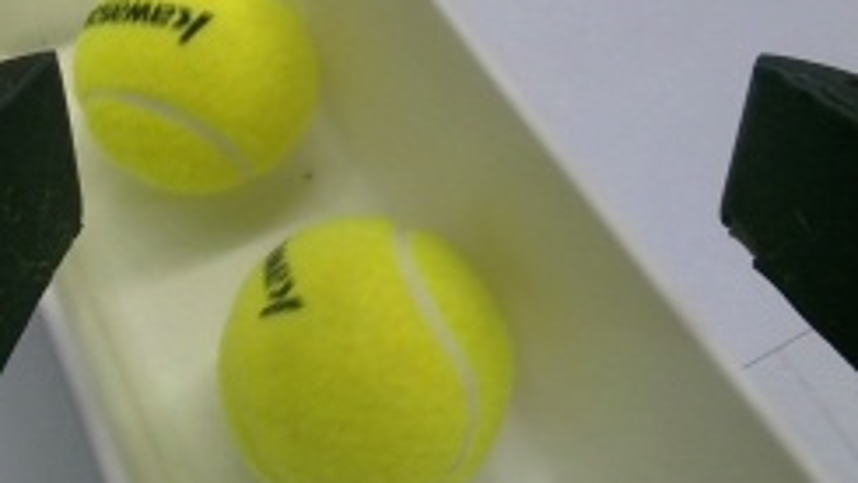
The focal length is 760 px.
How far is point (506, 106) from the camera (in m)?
0.150
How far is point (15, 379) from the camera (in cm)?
20.6
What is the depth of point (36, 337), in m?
0.211
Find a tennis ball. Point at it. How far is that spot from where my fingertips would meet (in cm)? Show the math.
Where the fingertips would meet: at (387, 124), depth: about 10.8 cm
Tennis ball: at (365, 358), depth: about 15.6 cm
Forward = object depth - fingertip depth = 15.6 - 10.8 = 4.8 cm
Right of the fingertips: about -0.2 cm
Down from the fingertips: about 4.6 cm
Distance = sqrt(forward^2 + right^2 + down^2) = sqrt(4.8^2 + (-0.2)^2 + 4.6^2) = 6.7 cm
